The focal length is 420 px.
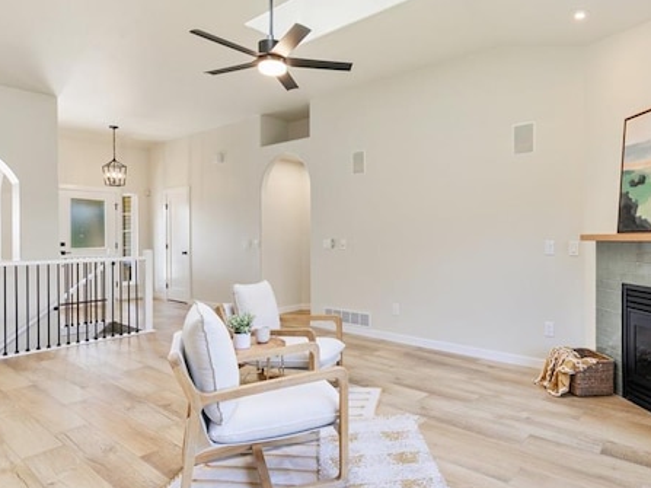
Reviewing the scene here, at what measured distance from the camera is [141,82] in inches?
209

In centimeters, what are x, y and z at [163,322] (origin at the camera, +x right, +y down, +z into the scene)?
(-228, 114, 641)

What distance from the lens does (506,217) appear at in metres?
3.91

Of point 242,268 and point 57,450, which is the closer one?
point 57,450

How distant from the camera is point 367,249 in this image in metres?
5.17

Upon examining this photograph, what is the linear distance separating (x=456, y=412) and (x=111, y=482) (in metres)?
2.09

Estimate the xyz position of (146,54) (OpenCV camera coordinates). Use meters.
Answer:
(-1.76, -1.90, 4.45)

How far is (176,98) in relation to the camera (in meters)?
5.92

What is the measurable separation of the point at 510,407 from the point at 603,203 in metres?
1.88

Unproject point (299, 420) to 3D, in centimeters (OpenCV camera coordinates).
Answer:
(-11, 85, 205)

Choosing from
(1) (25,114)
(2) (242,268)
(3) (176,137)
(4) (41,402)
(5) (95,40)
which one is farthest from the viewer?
(3) (176,137)

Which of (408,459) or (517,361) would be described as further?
(517,361)

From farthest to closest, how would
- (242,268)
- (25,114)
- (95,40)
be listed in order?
(242,268) > (25,114) > (95,40)

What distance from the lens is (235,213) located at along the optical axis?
23.8 feet

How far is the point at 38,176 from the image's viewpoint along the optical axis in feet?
18.9

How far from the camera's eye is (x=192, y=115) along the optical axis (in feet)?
22.4

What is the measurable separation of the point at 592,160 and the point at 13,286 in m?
6.65

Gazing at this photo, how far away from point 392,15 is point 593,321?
10.3ft

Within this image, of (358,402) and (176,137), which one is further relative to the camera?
(176,137)

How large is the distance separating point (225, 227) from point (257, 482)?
5.61 m

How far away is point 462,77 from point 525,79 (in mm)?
658

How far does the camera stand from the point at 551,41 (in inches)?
138

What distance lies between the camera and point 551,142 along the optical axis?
3614 mm
